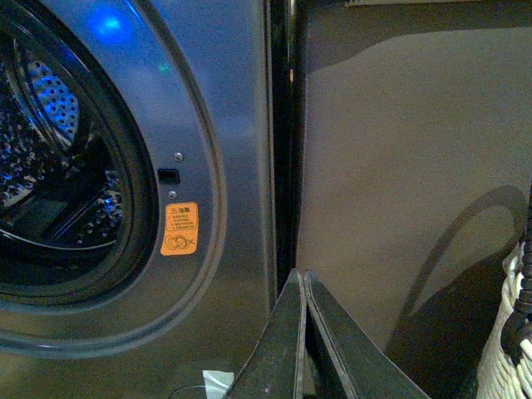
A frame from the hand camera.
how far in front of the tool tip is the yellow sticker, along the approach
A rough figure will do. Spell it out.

nineteen centimetres

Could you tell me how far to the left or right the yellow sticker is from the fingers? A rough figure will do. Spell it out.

left by nine centimetres

